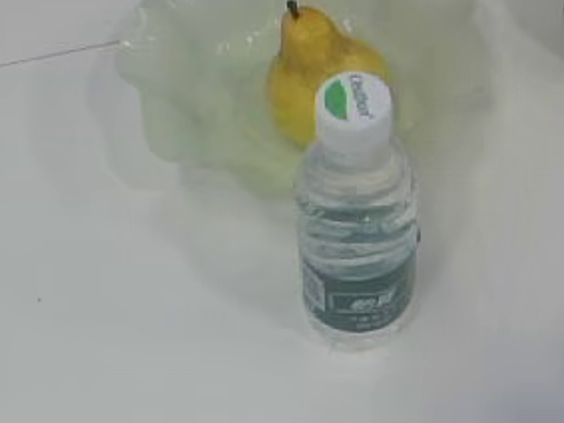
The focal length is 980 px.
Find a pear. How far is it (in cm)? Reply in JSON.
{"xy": [303, 64], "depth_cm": 55.2}
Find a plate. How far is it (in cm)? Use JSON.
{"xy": [196, 38], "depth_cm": 62.9}
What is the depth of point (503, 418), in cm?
50.5
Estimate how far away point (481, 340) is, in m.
0.53
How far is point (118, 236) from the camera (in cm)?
58.1
